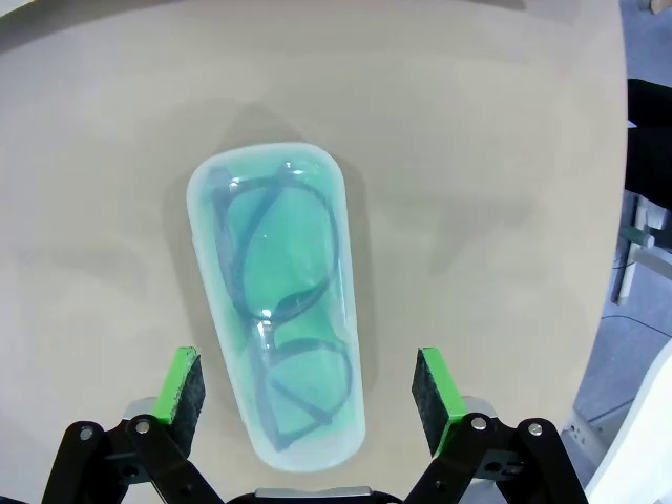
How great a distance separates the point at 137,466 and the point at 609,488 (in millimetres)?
636

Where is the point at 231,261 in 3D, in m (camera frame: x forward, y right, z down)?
(0.153, -0.043, 0.001)

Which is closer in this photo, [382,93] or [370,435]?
[382,93]

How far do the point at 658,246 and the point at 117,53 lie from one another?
77.37 inches

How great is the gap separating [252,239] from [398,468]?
0.198m

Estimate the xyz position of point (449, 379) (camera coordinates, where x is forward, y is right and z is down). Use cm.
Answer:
(11.6, 3.7, 3.9)

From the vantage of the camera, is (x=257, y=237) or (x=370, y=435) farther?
(x=370, y=435)

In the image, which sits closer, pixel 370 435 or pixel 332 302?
pixel 332 302

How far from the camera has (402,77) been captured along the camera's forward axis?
0.502 feet

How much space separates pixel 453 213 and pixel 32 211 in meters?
0.212

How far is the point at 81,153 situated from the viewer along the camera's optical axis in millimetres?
142

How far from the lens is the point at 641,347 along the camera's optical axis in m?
1.590

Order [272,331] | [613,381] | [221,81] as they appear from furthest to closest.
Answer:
[613,381]
[272,331]
[221,81]

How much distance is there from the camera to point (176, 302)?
17.4cm

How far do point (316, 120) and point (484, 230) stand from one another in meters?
0.100

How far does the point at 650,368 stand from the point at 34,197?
1.776 feet

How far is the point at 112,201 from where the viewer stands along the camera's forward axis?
0.498ft

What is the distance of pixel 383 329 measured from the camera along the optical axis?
19.5cm

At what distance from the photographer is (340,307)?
172 mm

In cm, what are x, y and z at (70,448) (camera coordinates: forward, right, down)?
(7.1, -6.8, 4.8)

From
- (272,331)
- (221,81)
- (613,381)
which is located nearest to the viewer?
(221,81)

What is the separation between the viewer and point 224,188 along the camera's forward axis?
14.5 cm

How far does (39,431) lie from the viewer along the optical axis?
19.0 centimetres
